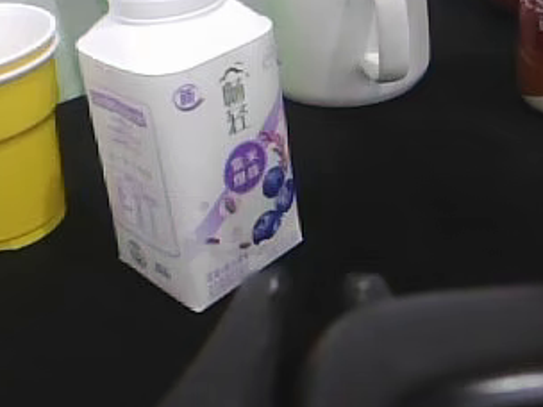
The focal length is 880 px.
depth of the spot at pixel (163, 143) about 284 millimetres
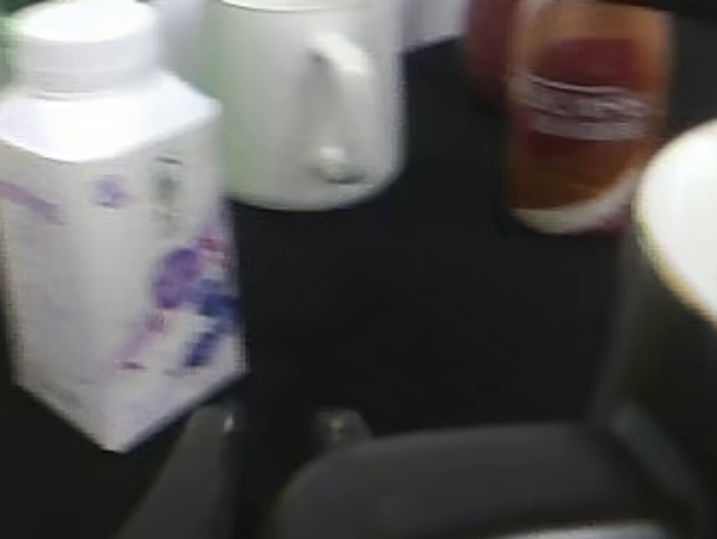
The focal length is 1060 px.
depth of the spot at pixel (82, 287) about 282 millimetres
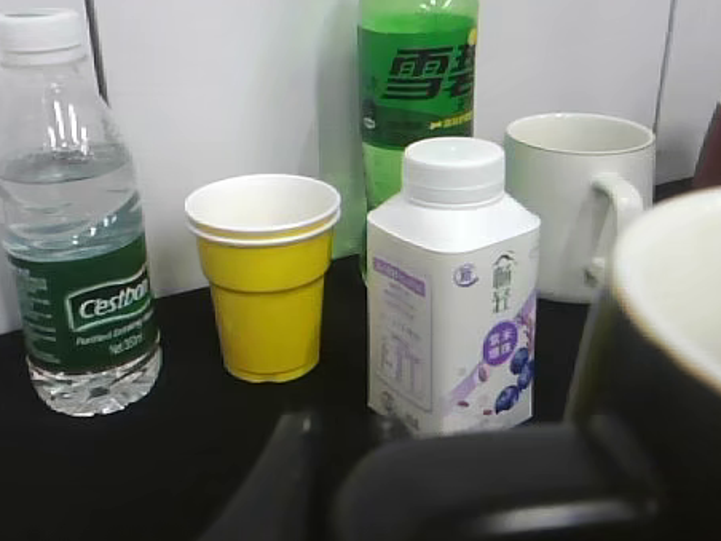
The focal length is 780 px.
depth of the spot at pixel (412, 160) about 297 millimetres
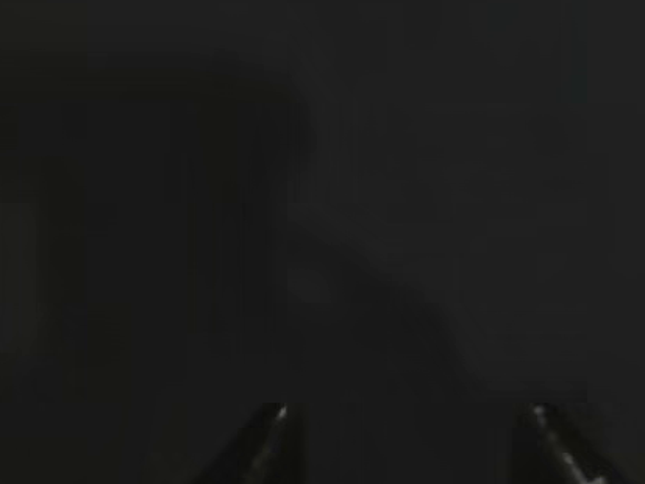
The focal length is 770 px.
depth of the spot at pixel (380, 355) about 159 millimetres
